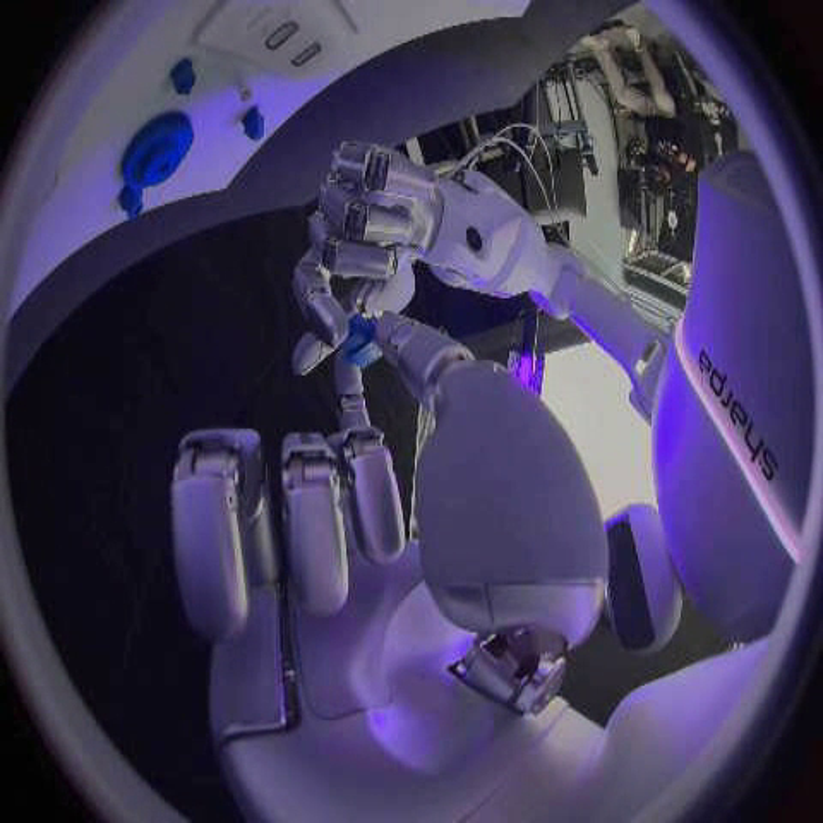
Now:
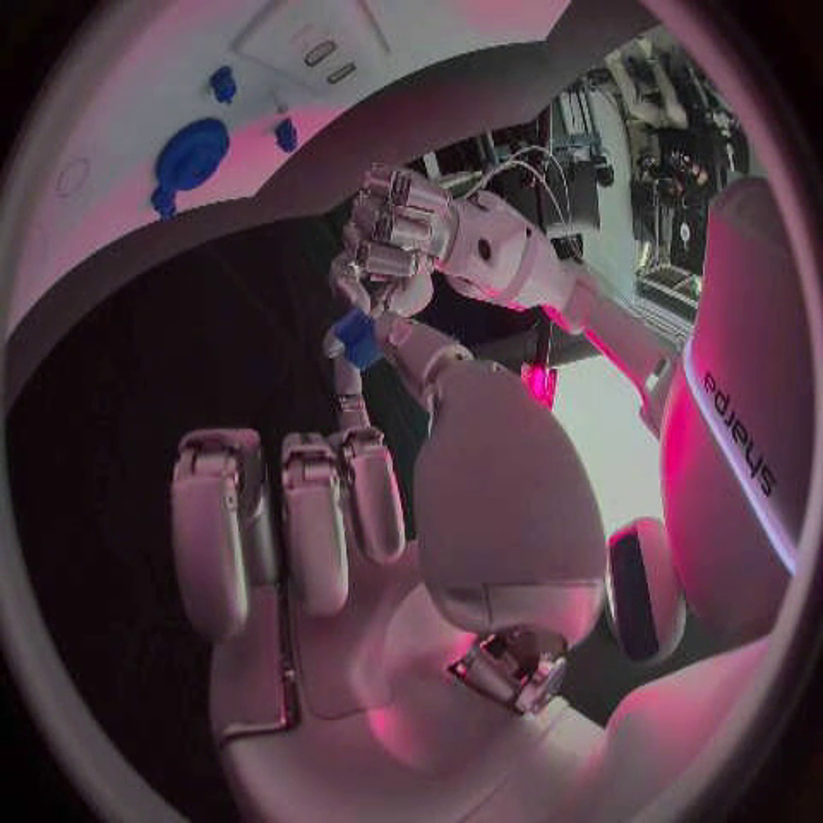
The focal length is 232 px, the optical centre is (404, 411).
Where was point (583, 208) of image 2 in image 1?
[570, 195]
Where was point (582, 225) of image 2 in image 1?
[568, 212]
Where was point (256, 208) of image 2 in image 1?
[228, 202]
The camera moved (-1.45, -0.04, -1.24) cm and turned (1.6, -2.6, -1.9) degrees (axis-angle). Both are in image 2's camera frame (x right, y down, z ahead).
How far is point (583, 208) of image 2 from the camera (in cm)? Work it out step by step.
Same point in image 1: (570, 195)
Lens distortion: too large to triangulate
Depth by eye ~ 83.3 cm
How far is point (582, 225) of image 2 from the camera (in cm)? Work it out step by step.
Same point in image 1: (568, 212)
Lens distortion: too large to triangulate
Depth by eye ~ 88.2 cm
